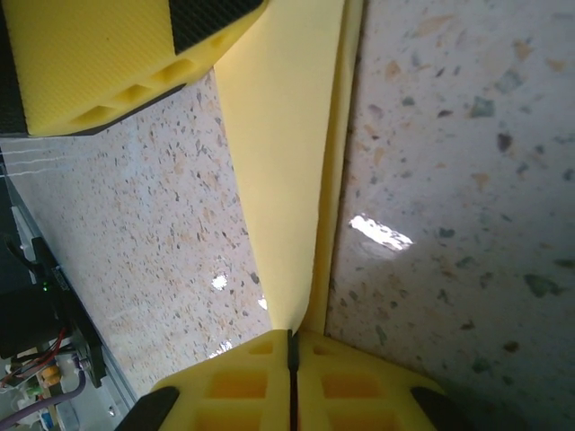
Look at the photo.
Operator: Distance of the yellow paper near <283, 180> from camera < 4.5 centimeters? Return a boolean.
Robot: false
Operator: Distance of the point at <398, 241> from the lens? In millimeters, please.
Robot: 65 millimeters
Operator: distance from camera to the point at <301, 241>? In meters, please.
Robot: 0.080 meters
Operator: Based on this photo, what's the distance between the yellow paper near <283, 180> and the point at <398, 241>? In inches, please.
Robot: 1.1 inches
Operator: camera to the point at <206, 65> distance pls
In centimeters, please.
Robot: 8.5 centimeters
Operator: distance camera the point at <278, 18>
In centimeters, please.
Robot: 6.8 centimeters
